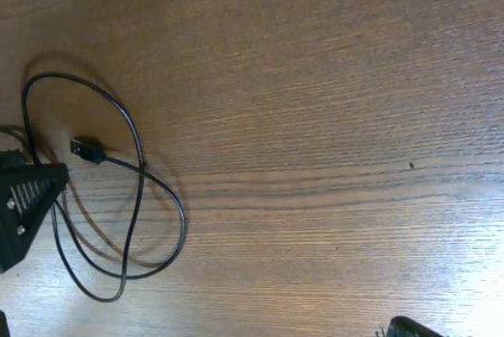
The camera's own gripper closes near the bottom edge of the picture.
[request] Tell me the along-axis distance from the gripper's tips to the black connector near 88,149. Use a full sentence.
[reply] In the pointing direction, the distance still to close between the jaws and the black connector near 88,149 is 213 mm.
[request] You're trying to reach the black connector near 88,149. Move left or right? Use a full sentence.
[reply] The lateral correction needed for the black connector near 88,149 is to the left.
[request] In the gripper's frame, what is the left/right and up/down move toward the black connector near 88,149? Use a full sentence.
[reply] To line the gripper up with the black connector near 88,149 in its own frame, it should move 88 mm left and 24 mm down.
